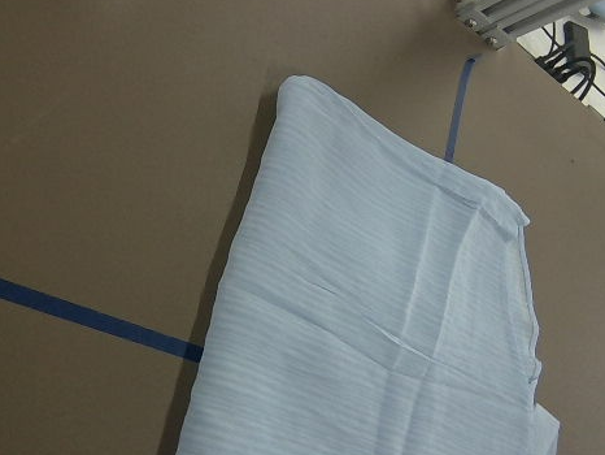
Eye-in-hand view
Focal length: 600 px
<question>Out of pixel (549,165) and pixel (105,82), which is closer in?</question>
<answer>pixel (105,82)</answer>
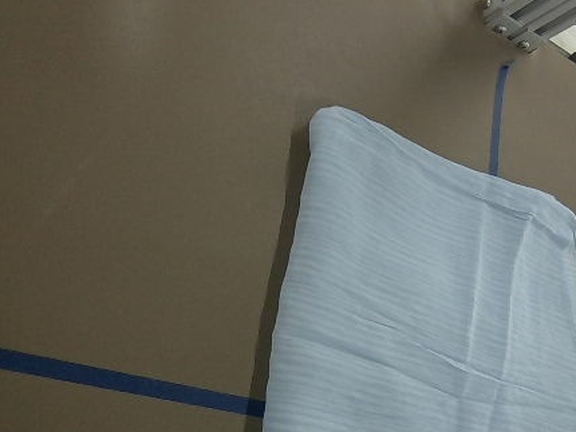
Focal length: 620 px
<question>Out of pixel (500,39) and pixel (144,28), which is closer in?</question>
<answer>pixel (144,28)</answer>
